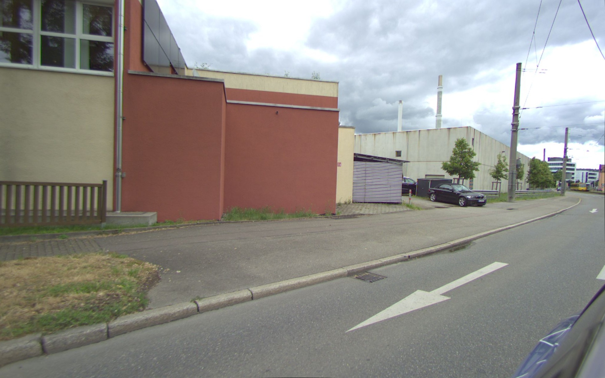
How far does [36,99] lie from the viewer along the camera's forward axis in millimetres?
8058

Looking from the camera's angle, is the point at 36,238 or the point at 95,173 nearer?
the point at 36,238

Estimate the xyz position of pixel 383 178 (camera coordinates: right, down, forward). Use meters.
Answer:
(4.48, -0.37, 16.51)

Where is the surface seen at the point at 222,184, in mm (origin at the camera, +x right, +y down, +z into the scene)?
(-2402, -39, 9846)

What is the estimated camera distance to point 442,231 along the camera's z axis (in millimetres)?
9729

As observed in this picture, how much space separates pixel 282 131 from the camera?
1177cm

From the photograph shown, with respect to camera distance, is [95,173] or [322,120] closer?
[95,173]

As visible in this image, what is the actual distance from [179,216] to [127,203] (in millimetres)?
1418

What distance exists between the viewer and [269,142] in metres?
11.7

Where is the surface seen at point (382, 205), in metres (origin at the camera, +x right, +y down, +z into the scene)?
(4.10, 0.97, 15.34)

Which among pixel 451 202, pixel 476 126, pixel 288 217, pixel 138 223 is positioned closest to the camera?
pixel 138 223

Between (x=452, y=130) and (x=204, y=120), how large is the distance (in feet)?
108

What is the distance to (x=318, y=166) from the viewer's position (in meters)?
12.1

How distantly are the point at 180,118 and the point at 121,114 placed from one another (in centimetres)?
149

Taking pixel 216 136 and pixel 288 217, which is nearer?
pixel 216 136

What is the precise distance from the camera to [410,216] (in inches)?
499

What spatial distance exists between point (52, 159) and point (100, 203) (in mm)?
2245

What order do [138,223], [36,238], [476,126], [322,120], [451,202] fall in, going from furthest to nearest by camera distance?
[476,126] → [451,202] → [322,120] → [138,223] → [36,238]

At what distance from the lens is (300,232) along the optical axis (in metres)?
8.02

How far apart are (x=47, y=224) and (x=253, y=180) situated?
247 inches

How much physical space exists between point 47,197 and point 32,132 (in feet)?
8.21

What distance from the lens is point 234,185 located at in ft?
37.9

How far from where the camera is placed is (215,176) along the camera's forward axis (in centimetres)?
895
